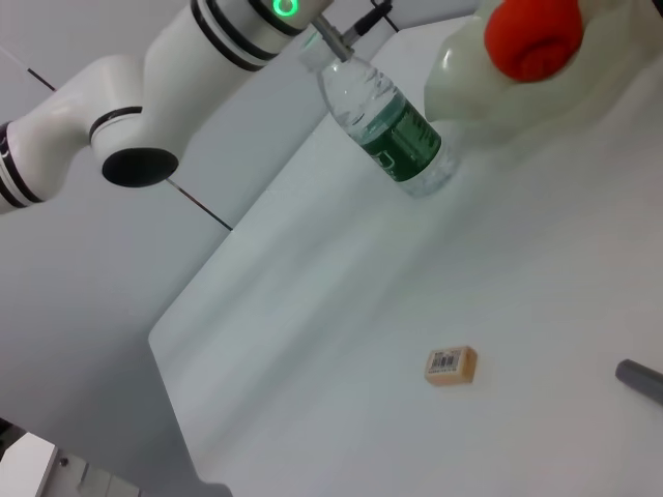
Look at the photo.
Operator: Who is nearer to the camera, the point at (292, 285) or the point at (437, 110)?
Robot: The point at (437, 110).
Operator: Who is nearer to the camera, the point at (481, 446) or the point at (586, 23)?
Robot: The point at (481, 446).
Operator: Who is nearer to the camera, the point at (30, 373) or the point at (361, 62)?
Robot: The point at (361, 62).
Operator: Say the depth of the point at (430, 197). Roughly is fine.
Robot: About 60 cm.
